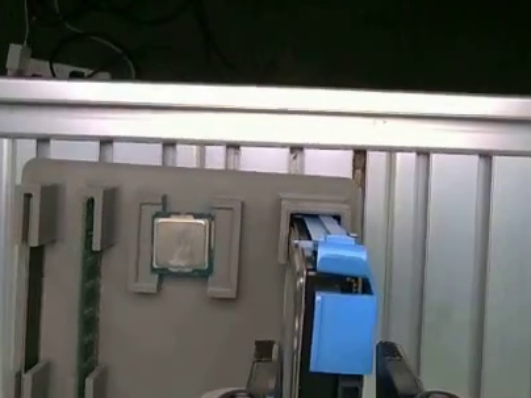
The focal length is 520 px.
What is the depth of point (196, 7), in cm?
115.7
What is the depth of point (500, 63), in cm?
116.9
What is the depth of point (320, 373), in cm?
17.2
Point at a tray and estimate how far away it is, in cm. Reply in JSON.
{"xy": [179, 367], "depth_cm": 32.2}
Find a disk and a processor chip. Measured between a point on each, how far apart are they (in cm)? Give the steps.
Disk: pixel (338, 321), depth ≈ 16.9 cm
Processor chip: pixel (182, 243), depth ≈ 30.7 cm
Gap across the image ≈ 8.2 cm
Depth gap = 30.7 - 16.9 = 13.8 cm
Total distance = sqrt(gap across the image^2 + depth gap^2) = sqrt(8.2^2 + 13.8^2) = 16.1 cm
